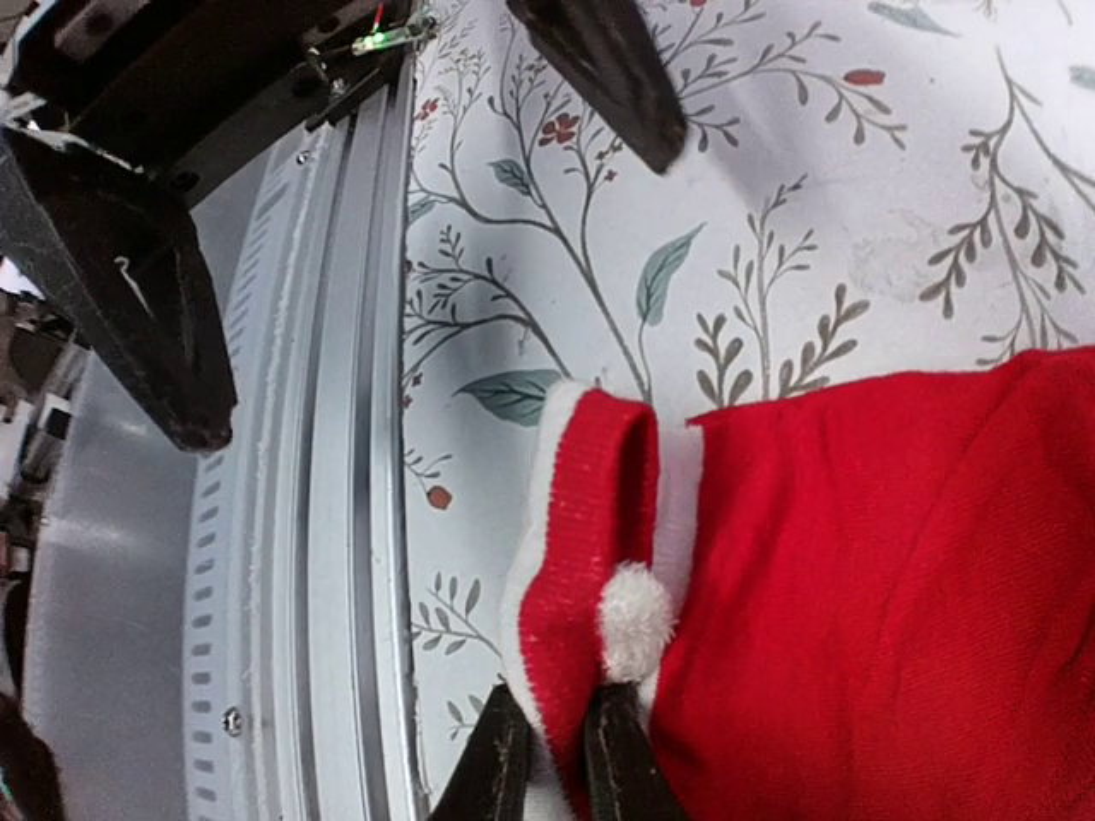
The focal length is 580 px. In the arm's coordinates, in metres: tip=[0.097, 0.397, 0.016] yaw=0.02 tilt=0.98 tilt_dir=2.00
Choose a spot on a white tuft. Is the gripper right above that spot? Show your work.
White tuft: pixel (637, 606)
Going straight down, the gripper lands at: (558, 705)
Gap right in the picture ≈ 0.021 m
Gap up in the picture ≈ 0.016 m
Picture right, in the arm's axes = (cos(yaw), sin(yaw)) = (cos(0.02), sin(0.02)) = (1.000, 0.020)
Picture up, in the arm's axes = (-sin(yaw), cos(yaw)) = (-0.020, 1.000)
Move = gap right · picture right + gap up · picture up = 0.021 · (1.000, 0.020) + 0.016 · (-0.020, 1.000) = (0.021, 0.016) m
Target = tip + move = (0.097, 0.397) + (0.021, 0.016) = (0.118, 0.413) m
Distance to move = √(0.021² + 0.016²) = 0.026 m
Lined up (within 0.02 m)? 0.026 ≥ 0.02, so no
